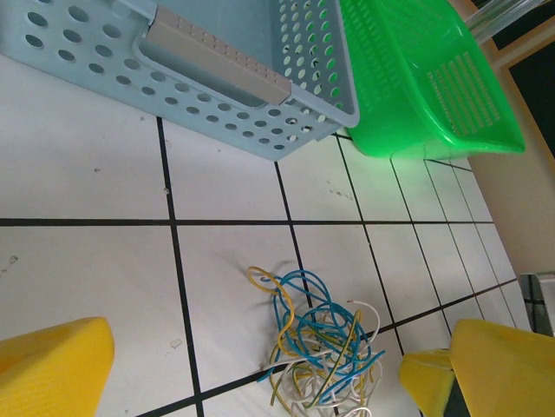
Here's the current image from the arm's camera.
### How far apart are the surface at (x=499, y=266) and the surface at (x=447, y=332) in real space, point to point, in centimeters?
24.7

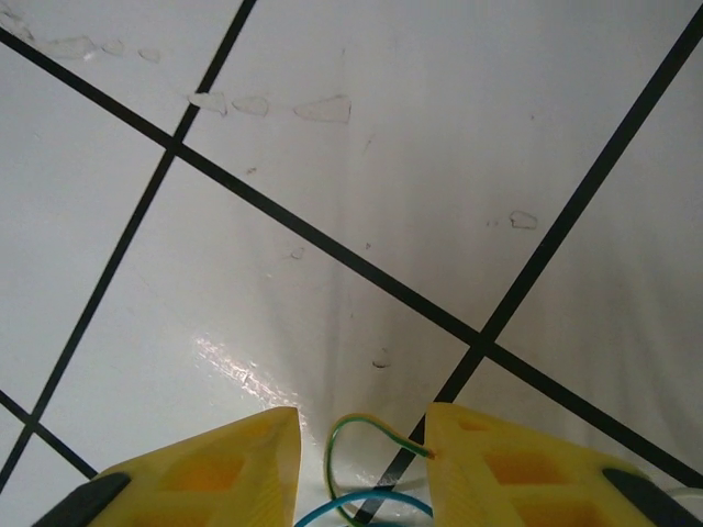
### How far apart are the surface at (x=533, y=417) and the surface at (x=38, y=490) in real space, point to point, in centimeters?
15.2

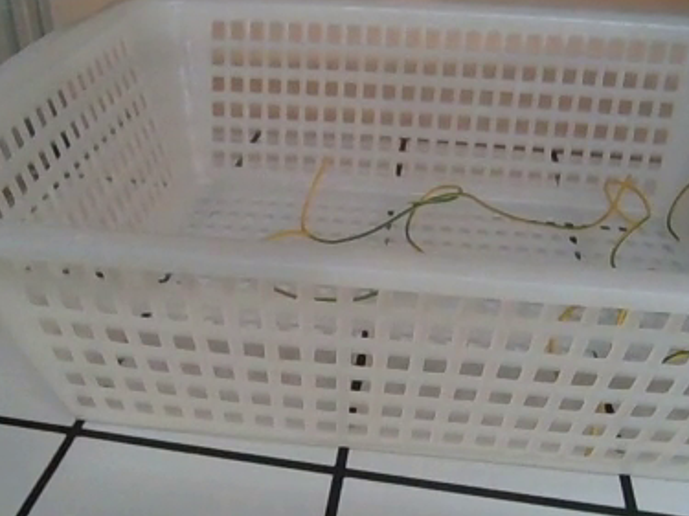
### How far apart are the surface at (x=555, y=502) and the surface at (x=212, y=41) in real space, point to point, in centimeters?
28.9

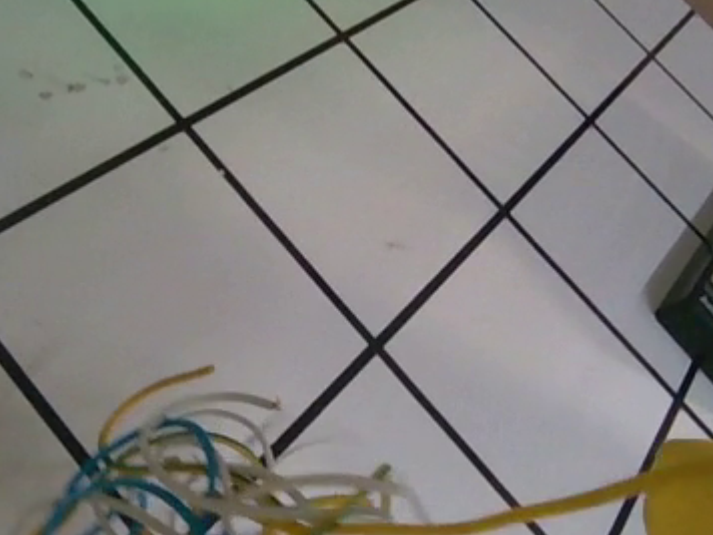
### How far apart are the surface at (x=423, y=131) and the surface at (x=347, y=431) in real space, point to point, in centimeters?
14.0

